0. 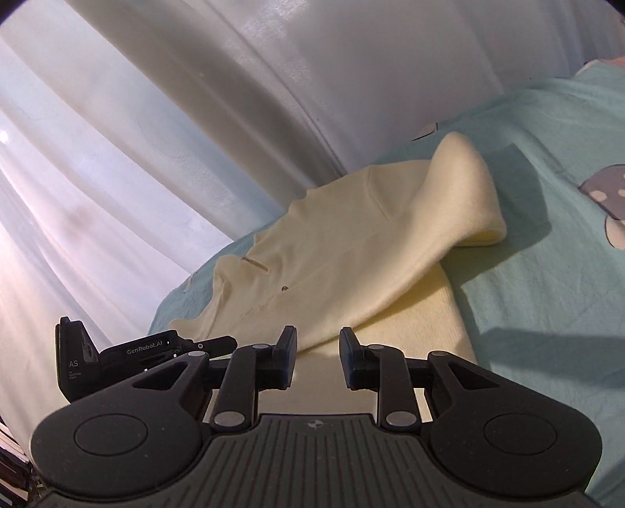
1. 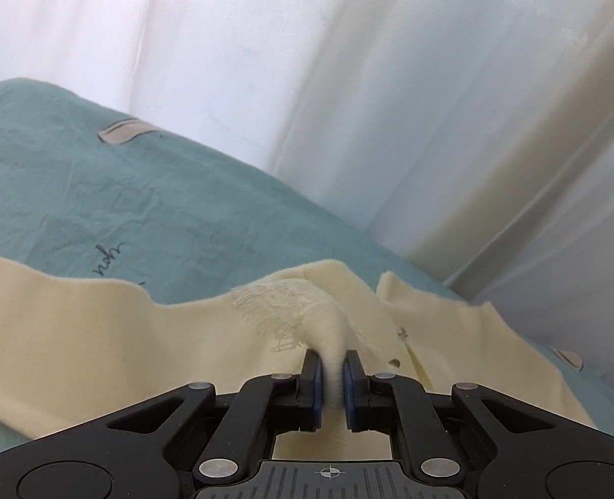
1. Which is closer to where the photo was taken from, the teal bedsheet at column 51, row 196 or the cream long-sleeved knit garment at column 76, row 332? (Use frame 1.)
The cream long-sleeved knit garment
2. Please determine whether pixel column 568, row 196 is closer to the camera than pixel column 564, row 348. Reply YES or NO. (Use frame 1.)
YES
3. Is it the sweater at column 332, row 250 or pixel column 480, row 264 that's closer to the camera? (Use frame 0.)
Pixel column 480, row 264
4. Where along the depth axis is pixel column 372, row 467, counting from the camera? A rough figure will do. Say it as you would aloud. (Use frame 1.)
Two inches
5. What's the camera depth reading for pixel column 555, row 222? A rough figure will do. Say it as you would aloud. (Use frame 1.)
Fifteen inches
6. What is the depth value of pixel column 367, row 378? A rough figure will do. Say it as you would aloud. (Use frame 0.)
Three inches
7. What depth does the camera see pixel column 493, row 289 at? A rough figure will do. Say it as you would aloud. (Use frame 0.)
Six inches
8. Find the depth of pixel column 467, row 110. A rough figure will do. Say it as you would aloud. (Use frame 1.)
Thirteen inches
